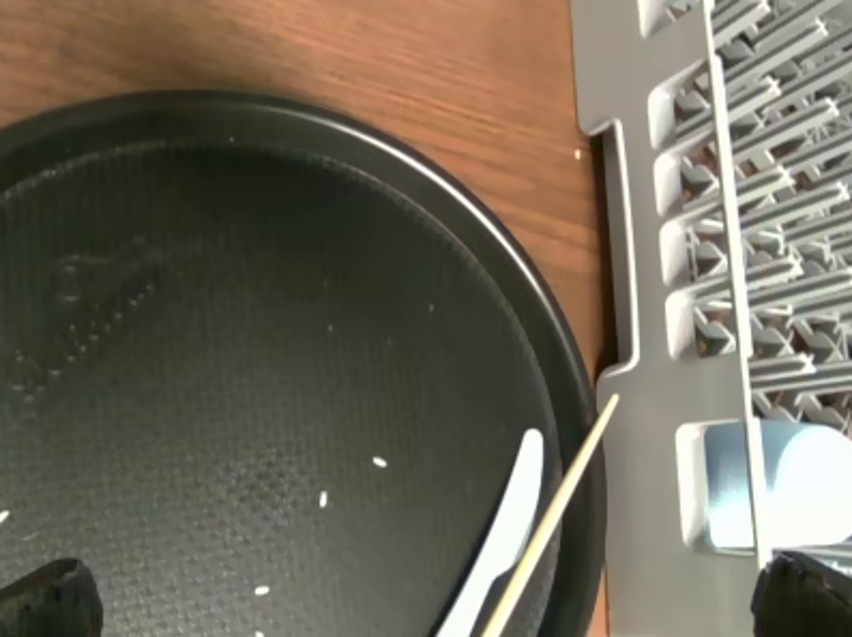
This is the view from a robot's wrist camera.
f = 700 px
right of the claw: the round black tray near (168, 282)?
No
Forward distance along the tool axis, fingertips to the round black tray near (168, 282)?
The round black tray near (168, 282): 8.7 in.
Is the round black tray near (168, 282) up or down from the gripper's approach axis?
The gripper should go down.
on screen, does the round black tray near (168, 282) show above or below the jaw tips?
The round black tray near (168, 282) appears above the jaw tips in the frame.
